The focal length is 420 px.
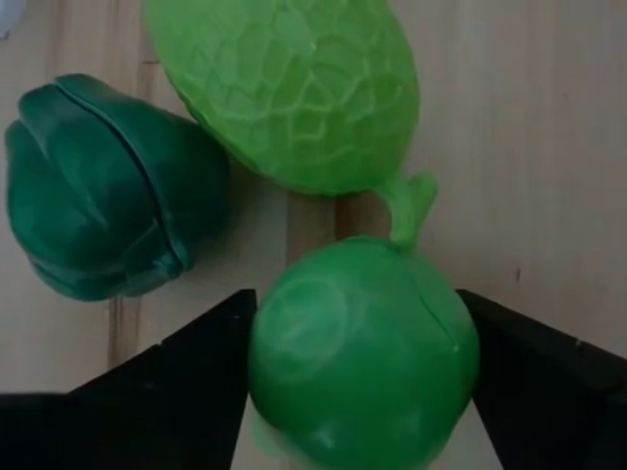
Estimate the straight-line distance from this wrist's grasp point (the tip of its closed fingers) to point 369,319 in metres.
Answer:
0.039

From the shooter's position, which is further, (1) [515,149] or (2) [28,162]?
(1) [515,149]

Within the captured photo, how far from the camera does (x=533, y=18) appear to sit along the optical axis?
0.113 m

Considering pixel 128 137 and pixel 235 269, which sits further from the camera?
pixel 235 269

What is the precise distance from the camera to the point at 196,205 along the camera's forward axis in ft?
0.311

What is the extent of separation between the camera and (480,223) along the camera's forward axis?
4.47 inches

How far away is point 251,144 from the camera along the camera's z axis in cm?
8.1

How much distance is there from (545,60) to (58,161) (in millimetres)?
121

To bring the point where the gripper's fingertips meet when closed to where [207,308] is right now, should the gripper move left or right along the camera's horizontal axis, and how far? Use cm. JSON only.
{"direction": "left", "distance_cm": 4.1}

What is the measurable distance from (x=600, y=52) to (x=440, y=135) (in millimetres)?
47

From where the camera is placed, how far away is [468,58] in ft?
0.375

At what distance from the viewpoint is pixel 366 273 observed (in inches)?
3.01

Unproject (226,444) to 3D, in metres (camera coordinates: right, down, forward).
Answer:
(-0.017, 0.041, 0.082)

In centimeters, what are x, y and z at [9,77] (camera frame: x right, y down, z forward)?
(-9.2, -4.8, 12.8)

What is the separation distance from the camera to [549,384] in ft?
0.224

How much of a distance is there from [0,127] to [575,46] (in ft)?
0.547

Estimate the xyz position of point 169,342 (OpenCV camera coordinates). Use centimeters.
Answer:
(-2.6, 1.9, 7.5)

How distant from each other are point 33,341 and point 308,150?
107mm

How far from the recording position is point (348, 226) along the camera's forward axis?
0.385ft

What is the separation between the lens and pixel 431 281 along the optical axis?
0.267 feet

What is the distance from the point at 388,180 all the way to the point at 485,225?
0.042 m

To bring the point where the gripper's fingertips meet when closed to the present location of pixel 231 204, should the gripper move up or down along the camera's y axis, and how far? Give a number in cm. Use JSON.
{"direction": "up", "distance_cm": 2.9}

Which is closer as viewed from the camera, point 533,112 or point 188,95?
point 188,95

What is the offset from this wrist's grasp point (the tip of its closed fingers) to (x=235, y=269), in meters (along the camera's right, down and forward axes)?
(-0.033, -0.010, 0.011)

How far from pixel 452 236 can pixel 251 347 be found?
0.211ft
